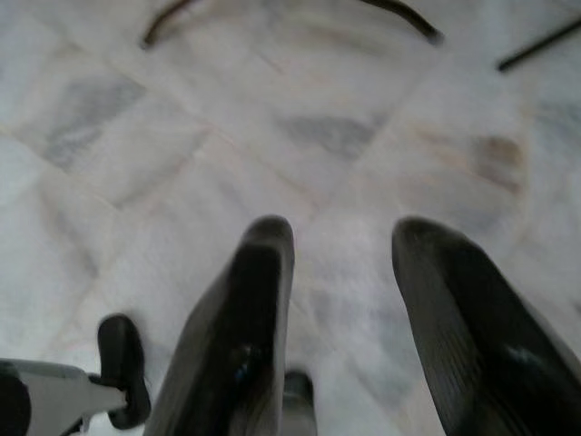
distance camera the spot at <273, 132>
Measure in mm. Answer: 738 mm, roughly.
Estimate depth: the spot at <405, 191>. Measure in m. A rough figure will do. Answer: 0.68 m from the camera.
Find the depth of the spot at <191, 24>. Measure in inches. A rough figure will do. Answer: Looks like 33 in.
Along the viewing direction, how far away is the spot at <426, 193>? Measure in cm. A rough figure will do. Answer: Its depth is about 68 cm.
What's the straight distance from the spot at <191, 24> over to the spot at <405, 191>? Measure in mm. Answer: Roughly 615 mm in a straight line.
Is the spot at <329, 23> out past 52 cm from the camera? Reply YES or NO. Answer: YES
